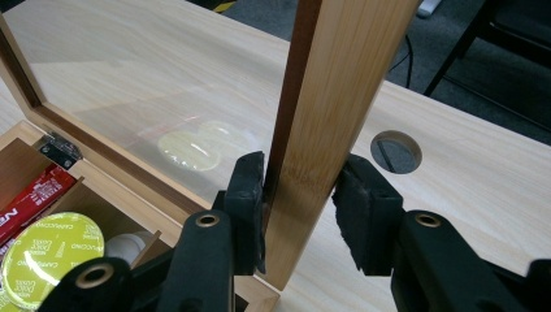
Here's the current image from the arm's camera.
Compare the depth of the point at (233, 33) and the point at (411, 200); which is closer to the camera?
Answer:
the point at (411, 200)
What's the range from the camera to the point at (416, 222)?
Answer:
approximately 6.7 centimetres
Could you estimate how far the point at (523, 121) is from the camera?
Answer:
approximately 103.2 centimetres
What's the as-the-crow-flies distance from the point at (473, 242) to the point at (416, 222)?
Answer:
approximately 22.3 centimetres
